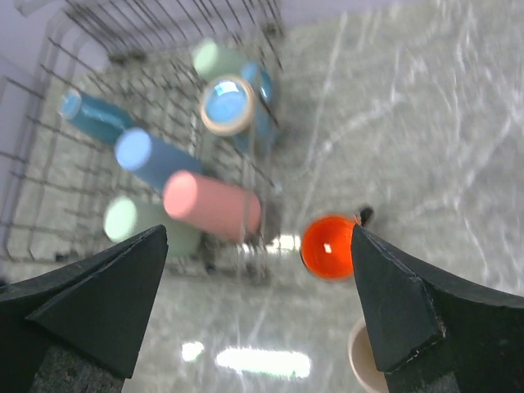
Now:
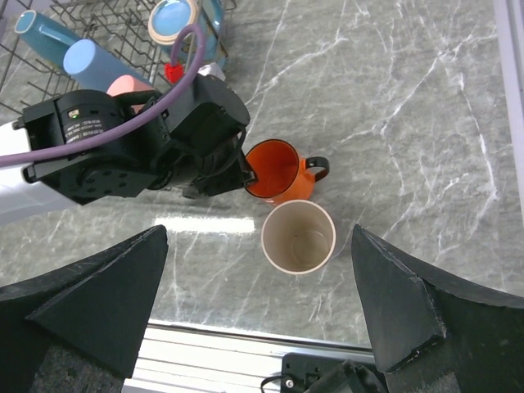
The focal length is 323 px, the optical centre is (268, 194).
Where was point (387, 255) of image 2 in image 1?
on the gripper
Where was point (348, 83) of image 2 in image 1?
[411, 147]
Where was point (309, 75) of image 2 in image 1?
[367, 140]
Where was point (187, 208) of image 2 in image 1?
[245, 288]
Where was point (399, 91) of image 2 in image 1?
[470, 155]
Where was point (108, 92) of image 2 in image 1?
[167, 191]
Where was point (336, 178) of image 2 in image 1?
hidden
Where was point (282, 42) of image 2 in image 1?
[333, 103]
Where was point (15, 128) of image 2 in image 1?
hidden
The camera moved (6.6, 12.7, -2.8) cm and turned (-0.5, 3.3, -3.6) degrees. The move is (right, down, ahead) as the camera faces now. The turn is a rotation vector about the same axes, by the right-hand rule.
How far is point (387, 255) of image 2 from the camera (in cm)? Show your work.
In image 1: it moves with the camera, so can't triangulate
Depth by eye ≈ 10.5 cm
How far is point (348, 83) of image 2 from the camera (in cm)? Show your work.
In image 1: (411, 147)
Lens distortion: small
Without the rotation = (411, 147) rotated by (0.5, -3.3, 3.6) degrees = (392, 154)
Shift in y = 154 - 83 = 71 px
Pixels from centre = 154 - 194 = -40 px
Depth = (focal length × move down - pixels from centre × move ahead) / shift = (323 × 12.7 - (-40) × (-2.8)) / 71 = (4102.1 - 112) / 71 = 3990.1 / 71 = 56.2 cm
